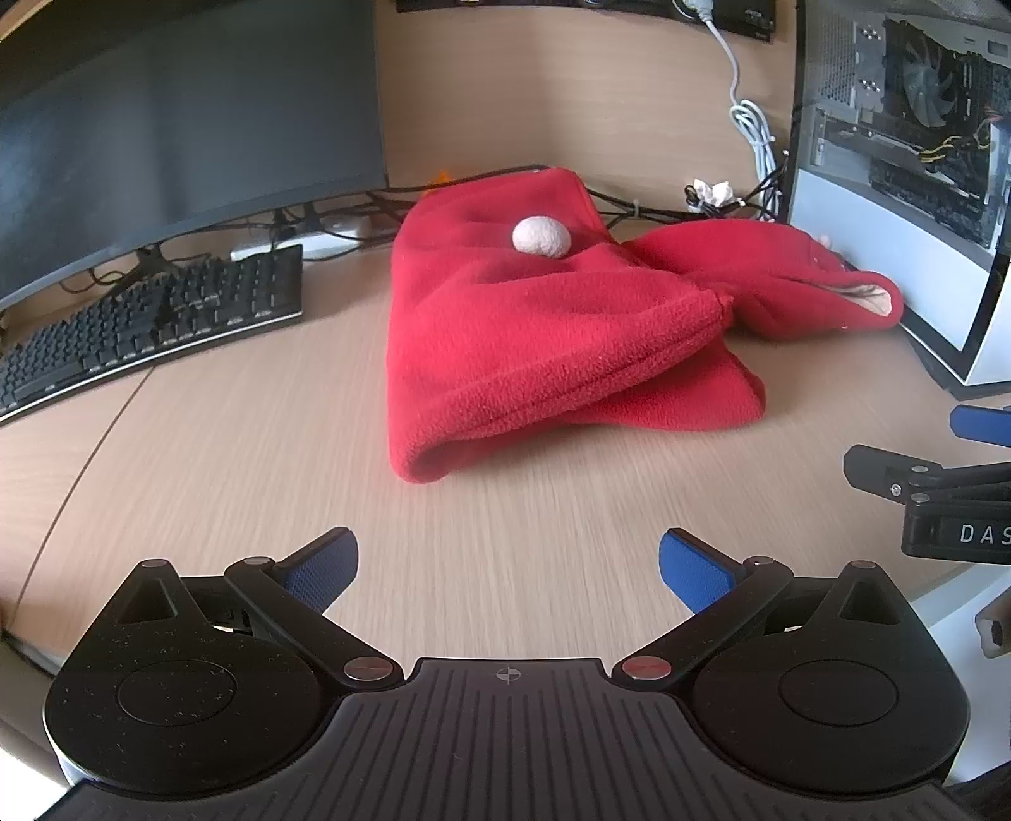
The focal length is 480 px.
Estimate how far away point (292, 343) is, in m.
0.35
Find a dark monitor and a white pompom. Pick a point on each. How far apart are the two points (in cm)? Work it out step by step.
Dark monitor: pixel (177, 127), depth ≈ 31.2 cm
White pompom: pixel (541, 236), depth ≈ 32.9 cm
Offset across the image ≈ 37.7 cm
Depth offset = 32.9 - 31.2 = 1.7 cm
Distance = √(offset across the image² + depth offset²) = √(37.7² + 1.7²) = 37.7 cm
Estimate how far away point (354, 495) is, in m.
0.23
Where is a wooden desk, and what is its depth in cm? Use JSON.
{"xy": [252, 455], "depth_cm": 25.0}
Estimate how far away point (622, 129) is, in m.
0.47
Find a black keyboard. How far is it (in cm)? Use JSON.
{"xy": [152, 328], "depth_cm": 32.1}
